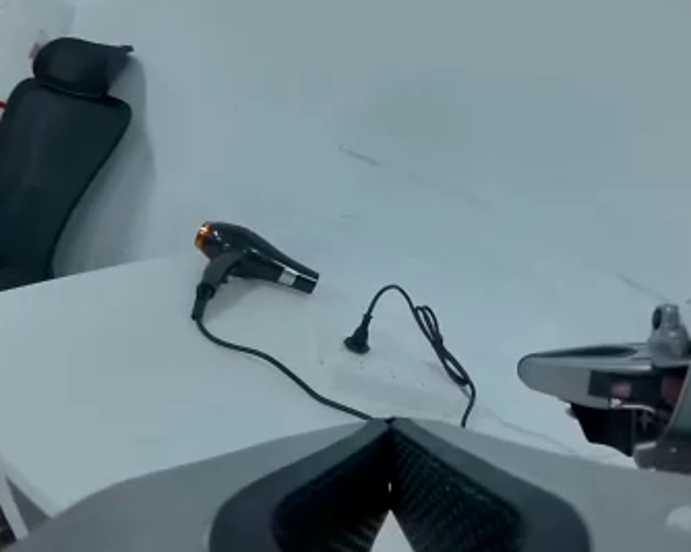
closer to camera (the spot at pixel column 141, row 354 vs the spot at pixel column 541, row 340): The spot at pixel column 141, row 354
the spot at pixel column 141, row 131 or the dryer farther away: The spot at pixel column 141, row 131
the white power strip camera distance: No white power strip in this image
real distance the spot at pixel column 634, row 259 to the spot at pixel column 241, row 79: 107.7 cm
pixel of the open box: Not in frame
